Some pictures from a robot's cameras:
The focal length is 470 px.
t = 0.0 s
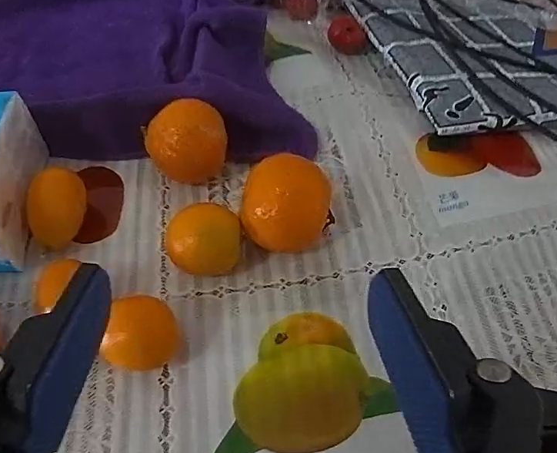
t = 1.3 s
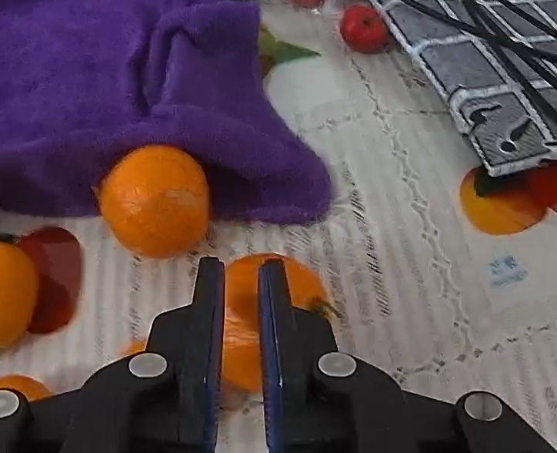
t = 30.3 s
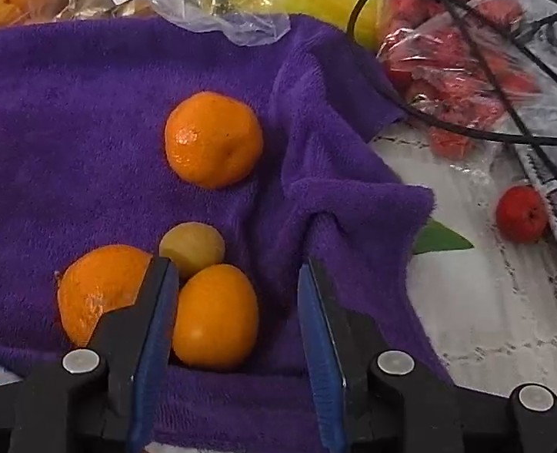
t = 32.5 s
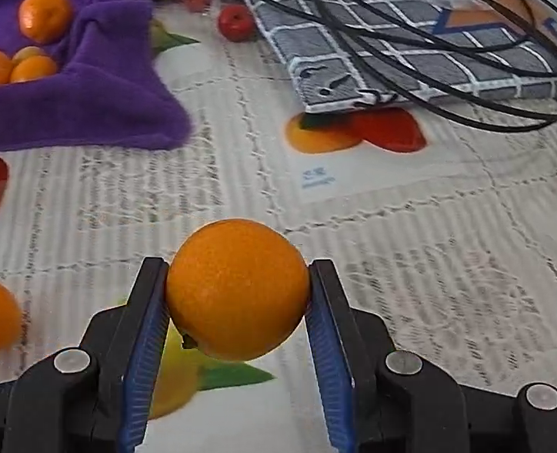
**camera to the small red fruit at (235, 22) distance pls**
Roughly 314 mm from the viewpoint.

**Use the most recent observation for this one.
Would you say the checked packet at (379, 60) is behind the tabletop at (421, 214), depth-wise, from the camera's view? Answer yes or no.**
Yes.

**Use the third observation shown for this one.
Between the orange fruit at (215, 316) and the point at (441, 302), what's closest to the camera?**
The orange fruit at (215, 316) is in front.

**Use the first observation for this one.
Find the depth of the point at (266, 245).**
The point at (266, 245) sits about 210 mm away.

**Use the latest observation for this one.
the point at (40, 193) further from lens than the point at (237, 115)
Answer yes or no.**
No.

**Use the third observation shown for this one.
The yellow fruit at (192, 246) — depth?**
Maybe 180 mm.

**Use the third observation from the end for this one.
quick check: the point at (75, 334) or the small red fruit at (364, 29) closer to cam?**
The point at (75, 334) sits closer.

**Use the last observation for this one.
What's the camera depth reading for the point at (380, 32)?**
Around 303 mm.

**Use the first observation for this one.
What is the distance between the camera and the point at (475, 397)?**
I'd estimate 75 mm.

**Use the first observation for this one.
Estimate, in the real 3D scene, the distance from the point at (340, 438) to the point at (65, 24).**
Around 378 mm, point to point.

